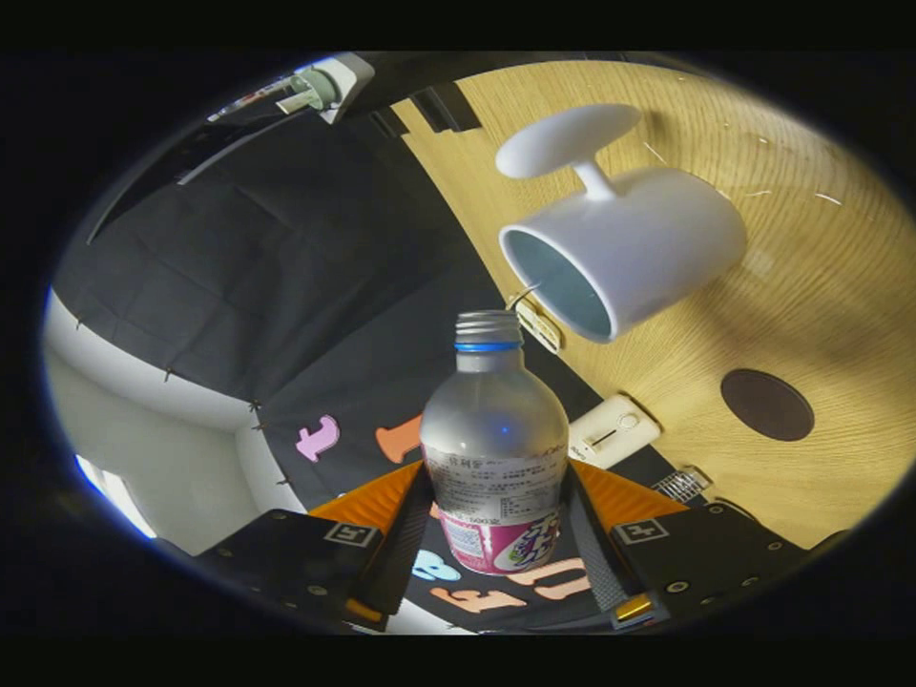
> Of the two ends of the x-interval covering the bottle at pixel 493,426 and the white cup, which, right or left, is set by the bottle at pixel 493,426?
Left
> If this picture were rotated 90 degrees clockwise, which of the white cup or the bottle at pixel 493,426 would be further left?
The bottle
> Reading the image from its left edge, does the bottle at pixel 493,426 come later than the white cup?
No
